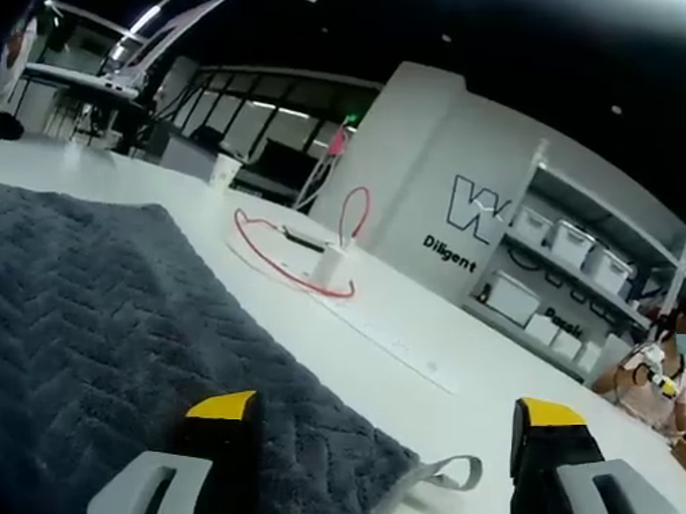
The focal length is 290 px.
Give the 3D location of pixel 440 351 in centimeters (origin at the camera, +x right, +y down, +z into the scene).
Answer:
(13.2, 13.0, 36.3)

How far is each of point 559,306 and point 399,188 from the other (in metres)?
1.79

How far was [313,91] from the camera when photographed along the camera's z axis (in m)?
3.73

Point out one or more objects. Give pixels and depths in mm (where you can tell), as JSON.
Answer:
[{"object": "grey towel", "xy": [79, 338]}, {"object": "white table", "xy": [471, 379], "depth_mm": 309}]

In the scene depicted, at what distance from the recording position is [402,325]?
0.39 metres

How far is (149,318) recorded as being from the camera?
0.13 m

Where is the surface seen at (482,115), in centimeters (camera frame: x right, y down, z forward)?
(131.1, -141.3, 231.2)

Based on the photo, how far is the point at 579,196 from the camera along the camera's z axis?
4.916 feet

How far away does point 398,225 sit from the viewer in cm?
259.2

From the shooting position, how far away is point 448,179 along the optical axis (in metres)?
2.43

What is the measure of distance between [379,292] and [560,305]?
2.30 meters

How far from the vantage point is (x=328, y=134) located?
358.3cm

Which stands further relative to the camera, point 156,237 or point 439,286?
point 439,286

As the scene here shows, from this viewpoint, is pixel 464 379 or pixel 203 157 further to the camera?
pixel 203 157

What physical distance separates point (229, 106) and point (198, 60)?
1.69 metres

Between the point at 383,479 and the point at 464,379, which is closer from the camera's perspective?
the point at 383,479

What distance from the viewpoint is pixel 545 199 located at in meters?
1.97

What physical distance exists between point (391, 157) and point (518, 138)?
1256 mm
